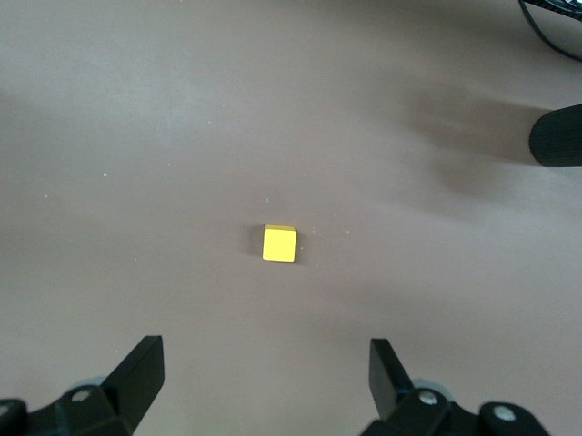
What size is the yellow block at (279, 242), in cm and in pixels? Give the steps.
Real size ≈ 5.6 cm
Opposite edges: (278, 261), (281, 225)
Size in the image = √((281 - 278)² + (261 - 225)²) = 36 px
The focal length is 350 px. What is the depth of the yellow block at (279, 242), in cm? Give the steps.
Depth = focal length · real size / size in the image = 350 · 5.6 / 36 = 54.4 cm
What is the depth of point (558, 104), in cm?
58.6
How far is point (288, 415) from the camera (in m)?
0.643
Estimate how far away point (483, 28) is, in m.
0.564
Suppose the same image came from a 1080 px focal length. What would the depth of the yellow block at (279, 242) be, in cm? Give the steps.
Depth = focal length · real size / size in the image = 1080 · 5.6 / 36 = 168.0 cm
